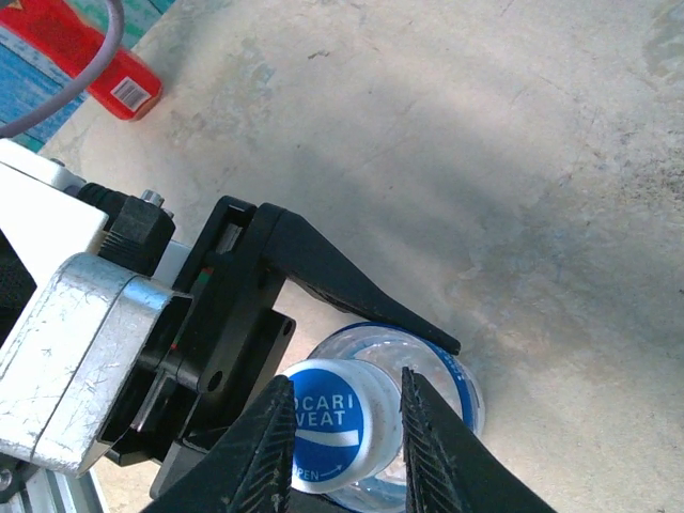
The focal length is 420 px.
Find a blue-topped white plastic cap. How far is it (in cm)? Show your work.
Pixel: (347, 438)
Endpoints: (339, 360), (349, 483)
Apparent size = √((349 - 339)² + (483 - 360)²) = 123 px
Actual size ≈ 2.7 cm
Depth = focal length · actual size / apparent size = 420 · 2.7 / 123 = 9.2 cm
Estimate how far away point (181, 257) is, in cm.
15.9
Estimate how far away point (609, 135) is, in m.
0.255
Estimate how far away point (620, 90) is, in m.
0.261
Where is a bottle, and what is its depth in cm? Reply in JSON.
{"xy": [347, 384], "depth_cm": 9.6}
